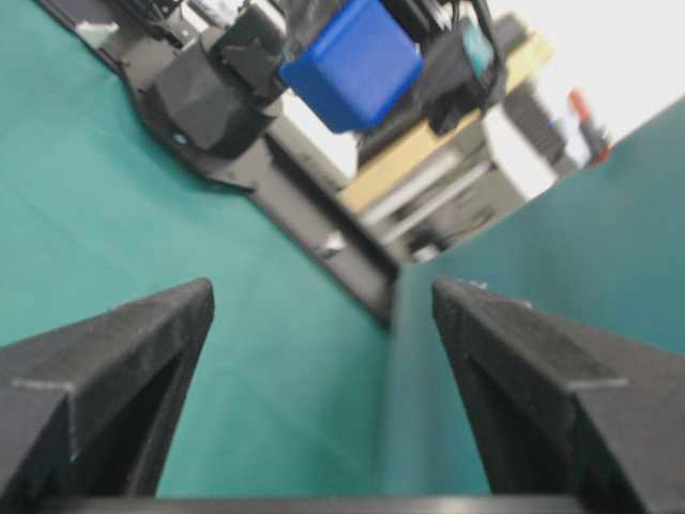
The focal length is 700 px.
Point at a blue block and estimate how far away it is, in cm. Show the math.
Position in the image: (352, 63)
Endpoints: (315, 110), (400, 24)
Size in the image = sqrt((400 - 315)^2 + (110 - 24)^2) = 121 px
True size ≈ 4.9 cm
Distance from the camera = focal length * true size / size in the image = 700 * 4.9 / 121 = 28.3 cm
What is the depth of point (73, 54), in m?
0.653
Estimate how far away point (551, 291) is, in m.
0.713
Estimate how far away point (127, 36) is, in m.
0.735
